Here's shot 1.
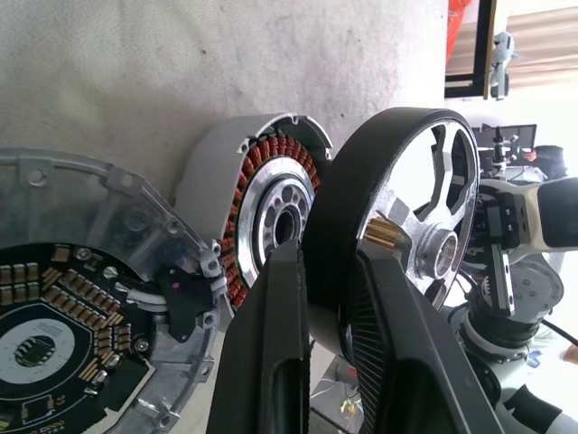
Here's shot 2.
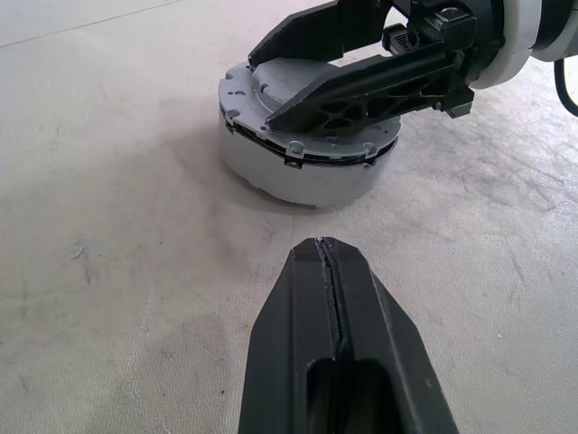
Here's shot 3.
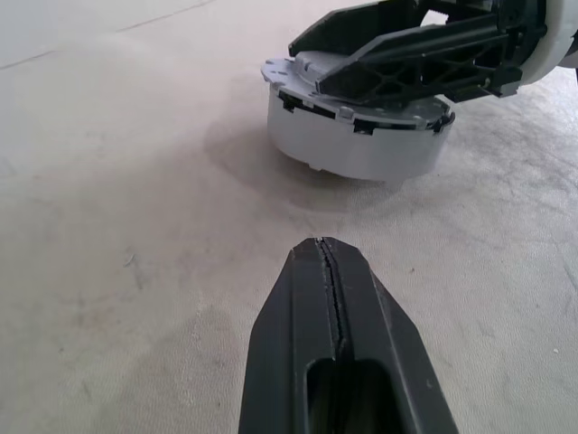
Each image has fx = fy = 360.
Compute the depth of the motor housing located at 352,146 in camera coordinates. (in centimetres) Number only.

14.3

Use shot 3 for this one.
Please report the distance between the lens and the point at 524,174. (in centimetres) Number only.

19.2

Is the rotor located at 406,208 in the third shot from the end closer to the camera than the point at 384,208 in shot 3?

yes

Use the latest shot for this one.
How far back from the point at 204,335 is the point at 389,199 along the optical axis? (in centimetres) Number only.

5.4

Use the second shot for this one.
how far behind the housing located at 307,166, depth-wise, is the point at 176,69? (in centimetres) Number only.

7.9

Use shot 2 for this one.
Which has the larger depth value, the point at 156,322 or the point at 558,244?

point at 558,244

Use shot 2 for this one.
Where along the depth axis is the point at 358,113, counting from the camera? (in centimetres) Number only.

13.3

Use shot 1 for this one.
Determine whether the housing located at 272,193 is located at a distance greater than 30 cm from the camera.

no

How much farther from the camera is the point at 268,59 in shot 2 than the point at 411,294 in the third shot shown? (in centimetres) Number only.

3.8

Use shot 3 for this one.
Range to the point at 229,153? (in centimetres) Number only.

17.9

